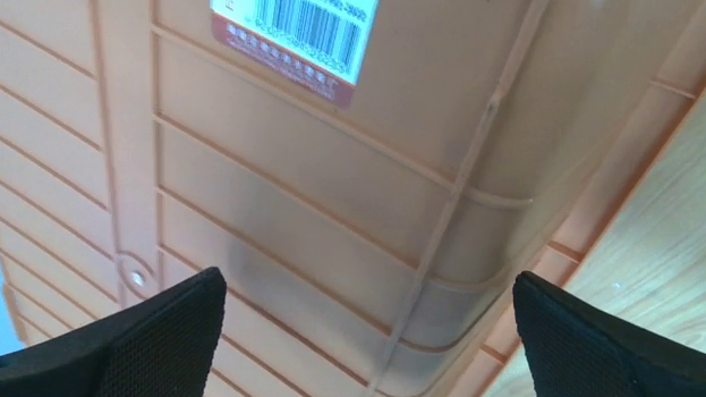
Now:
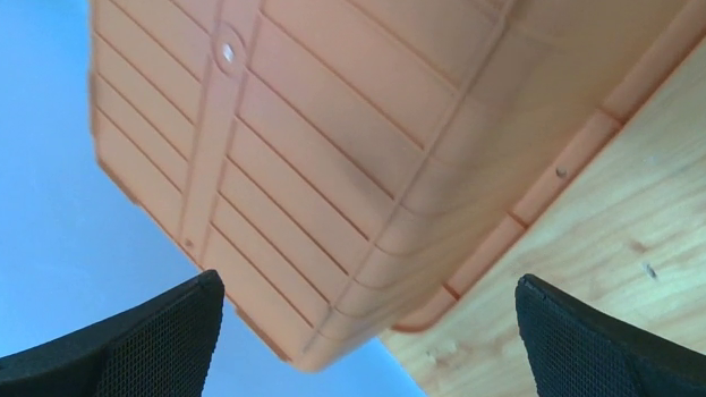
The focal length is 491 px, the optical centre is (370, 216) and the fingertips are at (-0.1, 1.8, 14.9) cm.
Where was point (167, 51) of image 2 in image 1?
[76, 272]
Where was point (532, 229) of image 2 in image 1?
[511, 360]
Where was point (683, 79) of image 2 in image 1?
[632, 209]
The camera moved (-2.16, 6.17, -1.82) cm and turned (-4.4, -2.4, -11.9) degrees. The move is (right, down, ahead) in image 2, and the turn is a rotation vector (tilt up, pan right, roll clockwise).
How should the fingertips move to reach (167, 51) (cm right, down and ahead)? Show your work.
In image 1: (76, 272)
Lens distortion: small
With the camera's turn undone = (76, 272) rotated by (4.4, 2.4, 11.9) degrees = (102, 175)
Shift in y = 175 - 51 = 124 px
Pixels from centre = 175 - 216 = -41 px
Depth = (focal length * move down - pixels from centre * move ahead) / shift = (491 * 6.17 - (-41) * (-1.82)) / 124 = (3029.47 - 74.62) / 124 = 2954.85 / 124 = 23.8 cm
Right of the camera = (x - centre x) * depth / focal length = (167 - 370) * 23.8 / 491 = -9.8 cm
Down from the camera = (y - centre y) * depth / focal length = (51 - 216) * 23.8 / 491 = -8.0 cm
Offset = (right, down, depth) - fingertips = (-9.8, -8.0, 23.8) - (-0.1, 1.8, 14.9) = (-9.7, -9.8, 8.9) cm
Between the fingers? no
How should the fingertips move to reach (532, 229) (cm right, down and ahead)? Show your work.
In image 1: (511, 360)
Lens distortion: small
With the camera's turn undone = (511, 360) rotated by (4.4, 2.4, 11.9) degrees = (501, 349)
Shift in y = 349 - 229 = 120 px
Pixels from centre = 349 - 216 = 133 px
Depth = (focal length * move down - pixels from centre * move ahead) / shift = (491 * 6.17 - 133 * (-1.82)) / 120 = (3029.47 - (-242.06)) / 120 = 3271.53 / 120 = 27.3 cm
Right of the camera = (x - centre x) * depth / focal length = (532 - 370) * 27.3 / 491 = 9.0 cm
Down from the camera = (y - centre y) * depth / focal length = (229 - 216) * 27.3 / 491 = 0.7 cm
Offset = (right, down, depth) - fingertips = (9.0, 0.7, 27.3) - (-0.1, 1.8, 14.9) = (9.1, -1.1, 12.4) cm
Between the fingers? no
